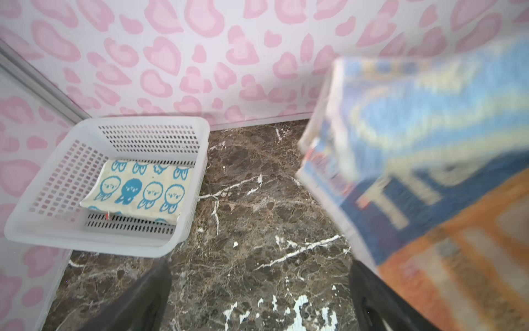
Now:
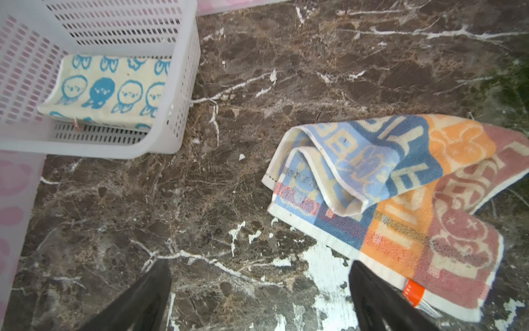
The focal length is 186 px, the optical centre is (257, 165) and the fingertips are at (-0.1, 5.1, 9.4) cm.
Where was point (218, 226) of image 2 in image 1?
[215, 307]
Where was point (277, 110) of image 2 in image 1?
[263, 206]
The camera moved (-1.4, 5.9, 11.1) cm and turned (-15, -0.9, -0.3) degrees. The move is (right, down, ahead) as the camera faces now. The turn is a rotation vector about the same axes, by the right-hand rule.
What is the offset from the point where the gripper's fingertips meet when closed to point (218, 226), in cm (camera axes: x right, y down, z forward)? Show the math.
Match in image 1: (215, 307)
Lens distortion: small, but non-square pixels can throw off triangulation
Estimated depth ≈ 26.8 cm
Right of the camera ≈ -5.6 cm
Down from the camera ≈ 8.3 cm
From the fingertips = (right, down, depth) - fingertips = (-5.6, 8.3, 26.8) - (-0.1, 5.1, 9.4) = (-5.5, 3.2, 17.4) cm
Would the fingertips close on that exact spot? no
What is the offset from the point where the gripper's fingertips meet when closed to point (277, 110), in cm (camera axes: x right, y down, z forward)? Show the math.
Match in image 1: (263, 206)
Lens distortion: small, but non-square pixels can throw off triangulation
Estimated depth ≈ 30.1 cm
Right of the camera ≈ 3.2 cm
Down from the camera ≈ -8.3 cm
From the fingertips = (right, down, depth) - fingertips = (3.2, -8.3, 30.1) - (-0.1, 5.1, 9.4) = (3.3, -13.4, 20.7) cm
Would the fingertips close on that exact spot? no
